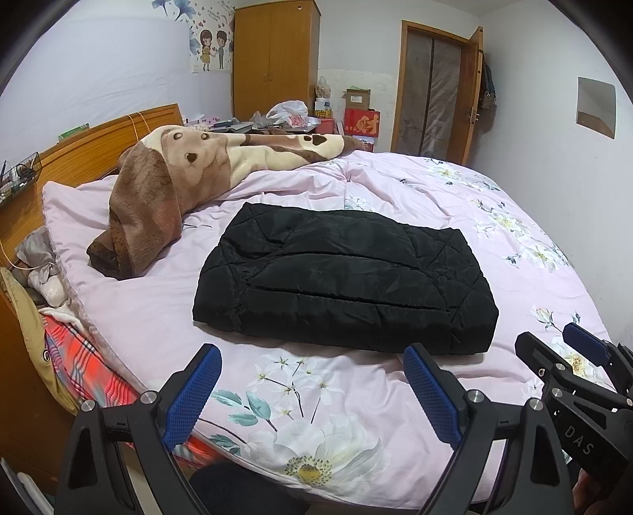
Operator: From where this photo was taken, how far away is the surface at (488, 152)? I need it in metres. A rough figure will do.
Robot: 1.38 metres
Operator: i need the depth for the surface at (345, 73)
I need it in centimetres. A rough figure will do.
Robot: 206 centimetres
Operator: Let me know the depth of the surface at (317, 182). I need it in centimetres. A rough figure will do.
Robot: 70 centimetres
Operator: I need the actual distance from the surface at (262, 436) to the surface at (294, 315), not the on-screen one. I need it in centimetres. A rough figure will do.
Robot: 15 centimetres
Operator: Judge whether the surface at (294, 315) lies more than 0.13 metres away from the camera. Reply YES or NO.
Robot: YES
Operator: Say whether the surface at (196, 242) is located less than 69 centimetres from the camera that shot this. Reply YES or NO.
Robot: YES
